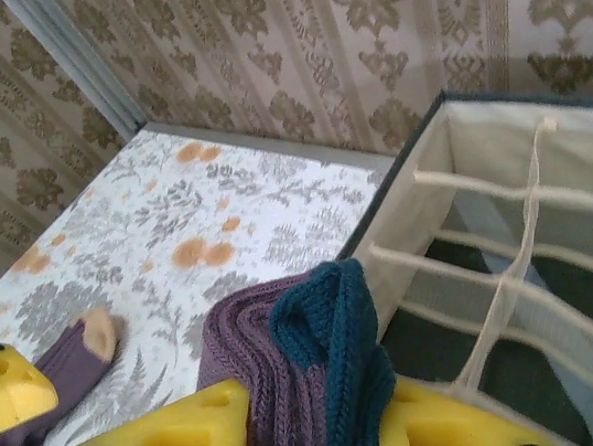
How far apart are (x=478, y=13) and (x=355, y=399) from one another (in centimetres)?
30.8

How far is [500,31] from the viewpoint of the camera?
29.7 cm

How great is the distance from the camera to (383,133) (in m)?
0.445

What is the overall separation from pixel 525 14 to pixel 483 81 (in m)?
0.060

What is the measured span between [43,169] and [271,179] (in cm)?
40.3

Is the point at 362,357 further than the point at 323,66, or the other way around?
the point at 323,66

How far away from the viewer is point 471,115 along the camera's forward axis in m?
0.304

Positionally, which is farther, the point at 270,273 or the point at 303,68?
the point at 303,68

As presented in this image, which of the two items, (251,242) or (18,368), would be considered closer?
(18,368)

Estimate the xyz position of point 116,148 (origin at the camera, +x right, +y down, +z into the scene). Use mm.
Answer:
(-309, -128, 746)

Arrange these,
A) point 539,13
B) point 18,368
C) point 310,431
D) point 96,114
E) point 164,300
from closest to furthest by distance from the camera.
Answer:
1. point 310,431
2. point 18,368
3. point 539,13
4. point 164,300
5. point 96,114

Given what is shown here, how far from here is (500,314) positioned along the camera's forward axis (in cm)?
24.9

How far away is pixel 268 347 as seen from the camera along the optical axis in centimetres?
8.8

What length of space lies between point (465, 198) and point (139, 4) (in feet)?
1.399

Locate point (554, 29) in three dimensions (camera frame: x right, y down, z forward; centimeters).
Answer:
(16.8, -12.6, 27.7)

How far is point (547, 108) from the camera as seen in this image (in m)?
0.267

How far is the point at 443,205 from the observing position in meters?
0.340

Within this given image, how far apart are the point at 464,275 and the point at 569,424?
102 mm

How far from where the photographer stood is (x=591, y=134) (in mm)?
252

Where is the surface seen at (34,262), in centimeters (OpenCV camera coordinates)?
(-34.8, 5.2, 57.2)

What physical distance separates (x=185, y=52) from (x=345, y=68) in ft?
0.747

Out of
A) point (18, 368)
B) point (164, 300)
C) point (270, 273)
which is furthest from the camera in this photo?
point (164, 300)

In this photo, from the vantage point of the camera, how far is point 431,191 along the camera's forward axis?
1.039ft
